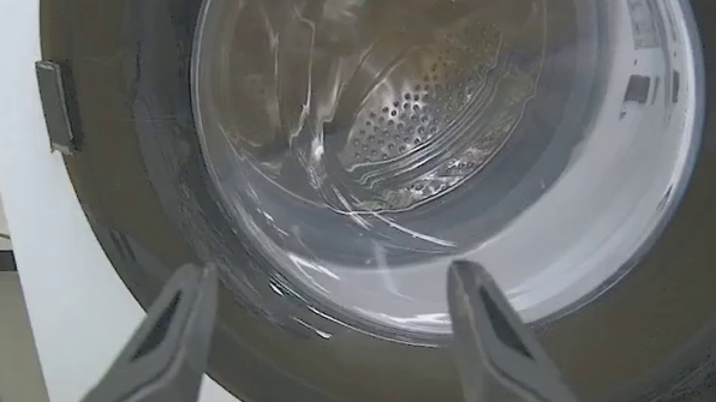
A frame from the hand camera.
Measure how far the point at x=54, y=181 and the point at x=66, y=231 are from each other. In mm, please. -> 44
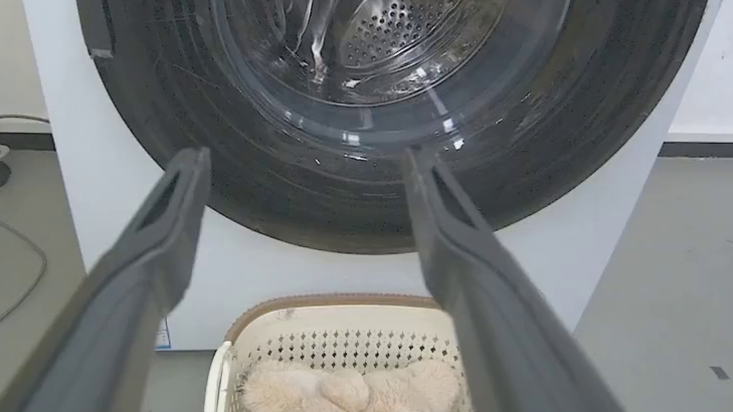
Measure how far the basket seen at x=331, y=307 and the point at x=186, y=376 are from each other. In mm, please. -> 233
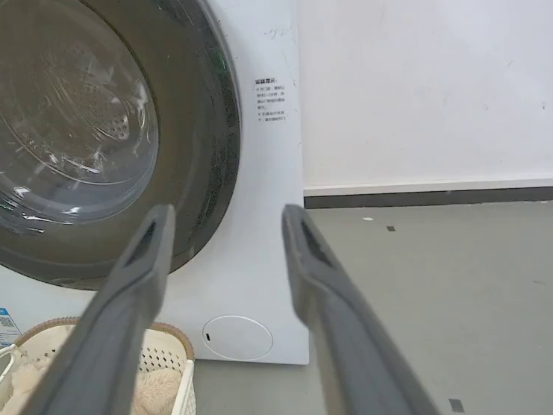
Measure how far the door seen at x=43, y=108 and the basket seen at x=43, y=326 are from each other. In mm, please. -> 351
